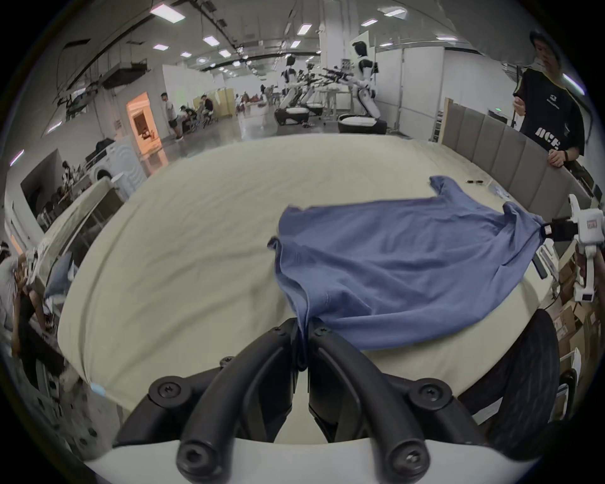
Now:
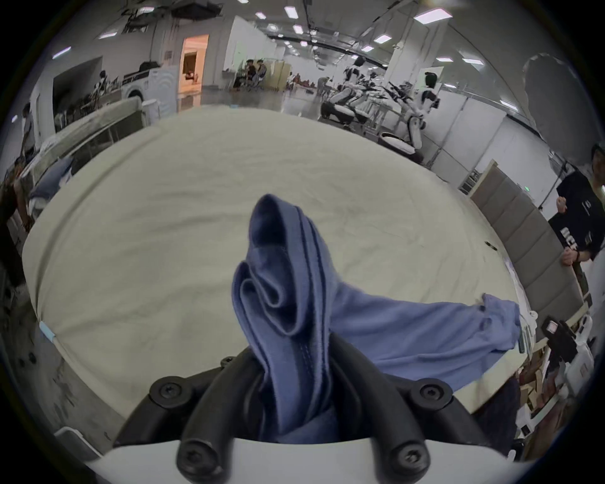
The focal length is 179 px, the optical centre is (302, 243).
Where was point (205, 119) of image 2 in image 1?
[169, 180]
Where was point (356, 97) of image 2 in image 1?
[304, 93]
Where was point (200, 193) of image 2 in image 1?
[179, 249]
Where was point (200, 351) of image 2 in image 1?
[203, 358]
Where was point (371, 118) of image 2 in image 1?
[325, 106]
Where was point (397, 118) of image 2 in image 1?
[349, 96]
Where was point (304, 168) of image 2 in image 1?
[254, 193]
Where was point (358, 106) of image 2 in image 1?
[309, 101]
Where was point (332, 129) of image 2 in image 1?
[281, 139]
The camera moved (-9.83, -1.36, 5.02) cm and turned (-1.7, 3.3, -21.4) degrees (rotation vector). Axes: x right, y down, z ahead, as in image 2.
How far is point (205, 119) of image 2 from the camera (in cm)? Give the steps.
Match in image 1: (169, 180)
Lens distortion: too large to triangulate
Depth by eye: about 54.7 cm
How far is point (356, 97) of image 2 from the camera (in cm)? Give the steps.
Match in image 1: (304, 93)
Lens distortion: too large to triangulate
Depth by eye: about 364.3 cm
